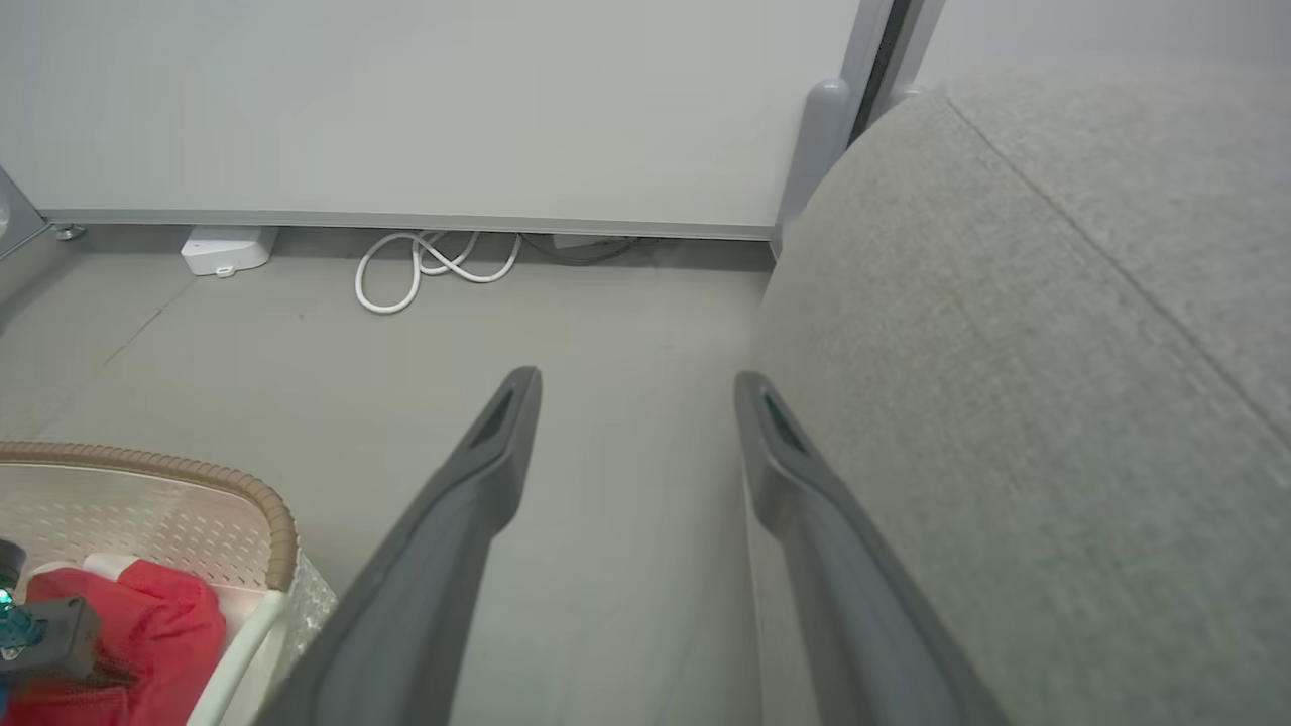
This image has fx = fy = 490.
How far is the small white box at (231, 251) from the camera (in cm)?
57.1
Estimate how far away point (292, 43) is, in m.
0.442
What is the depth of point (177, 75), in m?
0.460
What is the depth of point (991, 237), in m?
0.133
